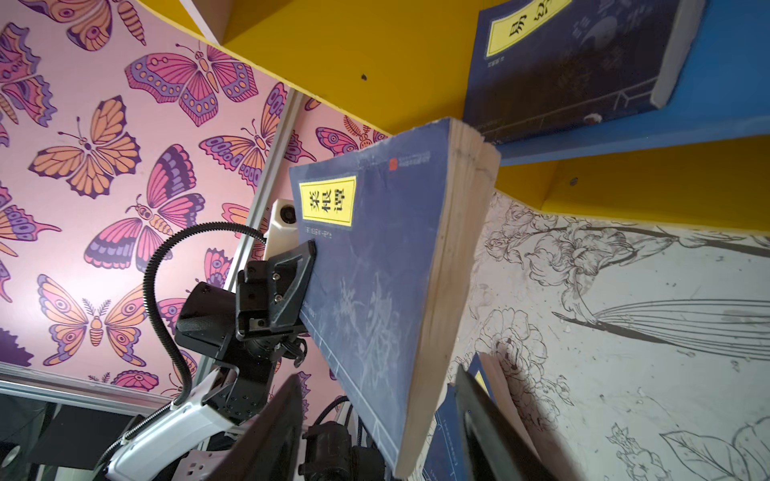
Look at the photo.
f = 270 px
<question>What forward advance puts the fingertips level with the cover near (375,271)? Tell me briefly.</question>
<answer>Around 5.6cm forward.</answer>
<question>Find the gripper displacement, left-right and up-down in the camera view, that aligns it with the cover near (375,271). Answer in a sentence.</question>
<answer>Shift 0.0cm to the right and 0.8cm up.</answer>
